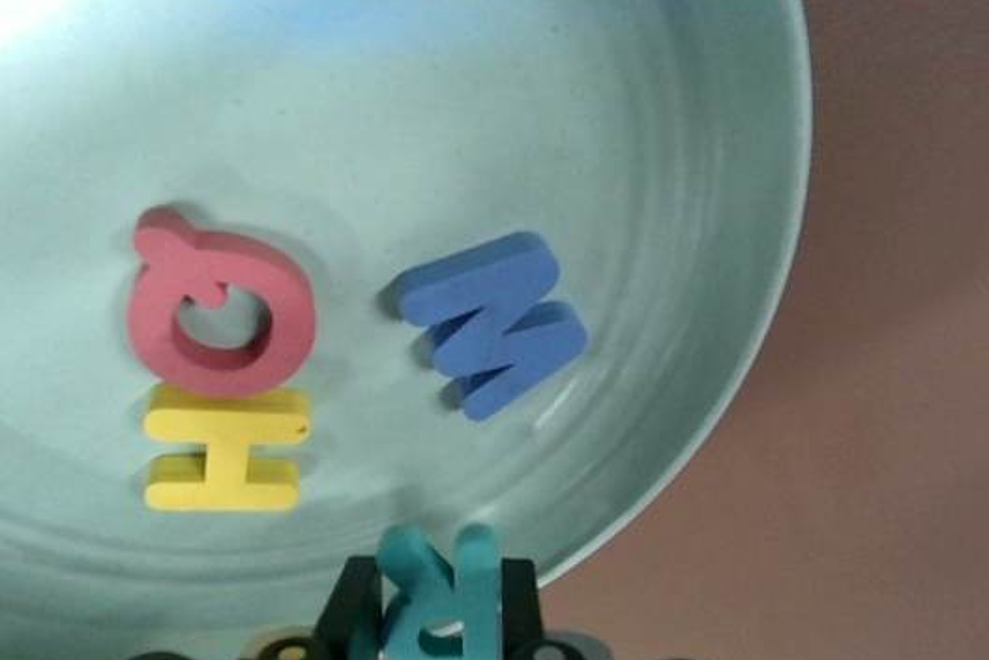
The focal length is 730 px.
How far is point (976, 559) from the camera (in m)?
0.290
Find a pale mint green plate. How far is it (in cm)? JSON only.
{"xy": [377, 81], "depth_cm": 12.2}
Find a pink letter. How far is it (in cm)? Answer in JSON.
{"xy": [190, 263], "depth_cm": 12.5}
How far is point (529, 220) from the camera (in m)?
0.145
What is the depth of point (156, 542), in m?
0.168
